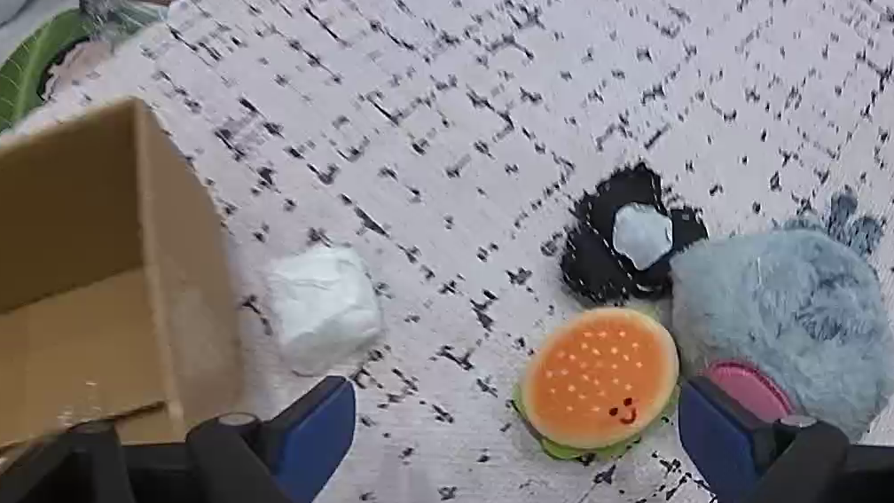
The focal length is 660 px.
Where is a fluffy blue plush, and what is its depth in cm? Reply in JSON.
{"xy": [793, 318], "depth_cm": 20.7}
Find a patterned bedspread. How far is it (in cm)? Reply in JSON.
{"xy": [527, 38], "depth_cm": 34.2}
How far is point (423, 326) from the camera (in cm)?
26.0
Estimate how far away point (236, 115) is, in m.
0.299
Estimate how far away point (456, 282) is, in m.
0.270
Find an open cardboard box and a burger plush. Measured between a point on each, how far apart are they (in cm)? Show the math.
Open cardboard box: pixel (21, 295), depth ≈ 23.5 cm
Burger plush: pixel (599, 384), depth ≈ 22.1 cm
Offset across the image ≈ 25.2 cm
Depth offset = 23.5 − 22.1 = 1.4 cm
Distance = √(offset across the image² + depth offset²) = √(25.2² + 1.4²) = 25.2 cm
